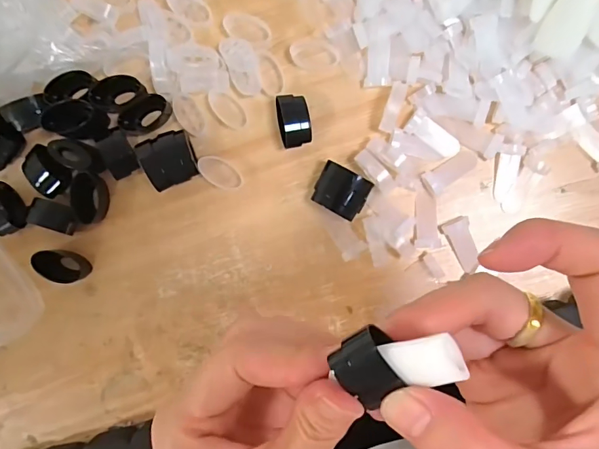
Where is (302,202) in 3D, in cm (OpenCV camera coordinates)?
(0.2, -1.5, 29.1)

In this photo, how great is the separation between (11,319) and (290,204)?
0.698 feet

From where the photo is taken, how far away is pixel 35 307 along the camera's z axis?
0.965 ft

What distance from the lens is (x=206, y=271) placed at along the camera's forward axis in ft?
0.967

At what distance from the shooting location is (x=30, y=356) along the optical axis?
11.68 inches

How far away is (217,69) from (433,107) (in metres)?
0.146

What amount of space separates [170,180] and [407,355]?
0.670 feet

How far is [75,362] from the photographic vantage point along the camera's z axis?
11.68 inches

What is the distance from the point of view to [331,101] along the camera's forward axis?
0.289 meters

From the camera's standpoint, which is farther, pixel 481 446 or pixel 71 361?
pixel 71 361

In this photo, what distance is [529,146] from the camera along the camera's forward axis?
27.8 centimetres

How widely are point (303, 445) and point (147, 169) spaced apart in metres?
0.198

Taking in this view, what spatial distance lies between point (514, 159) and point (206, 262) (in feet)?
0.720

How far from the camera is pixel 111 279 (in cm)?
29.7

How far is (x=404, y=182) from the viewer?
0.283 m

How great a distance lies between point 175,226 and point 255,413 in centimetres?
15.0

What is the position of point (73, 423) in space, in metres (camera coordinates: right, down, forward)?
(-0.161, 0.142, 0.300)

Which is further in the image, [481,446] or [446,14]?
[446,14]

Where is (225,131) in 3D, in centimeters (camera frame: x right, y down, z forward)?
(-5.1, -6.4, 29.1)

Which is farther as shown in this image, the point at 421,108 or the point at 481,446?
the point at 421,108

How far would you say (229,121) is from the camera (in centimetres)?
28.7
